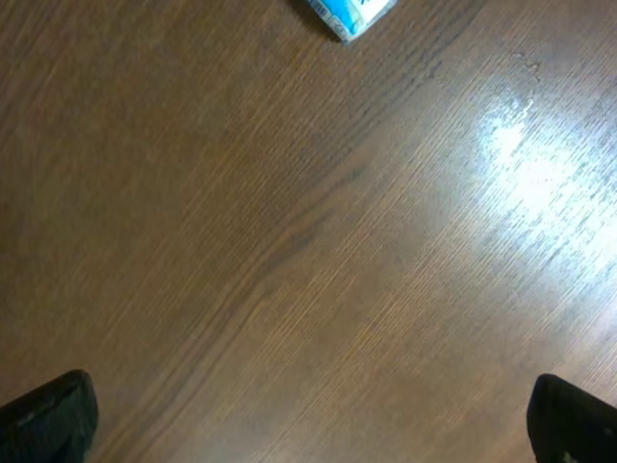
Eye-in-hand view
1. What's the z-distance of the spot at pixel <135, 378> from the camera, in cm?
29.1
2. distance from camera to the spot at pixel <176, 90>, in cm?
25.1
3. Work out how far the spot at pixel <227, 229> is from the camera's viewpoint. Give it in cm.
27.6
4. What's the z-distance of the spot at pixel <419, 77> from the camera, in cm?
27.0
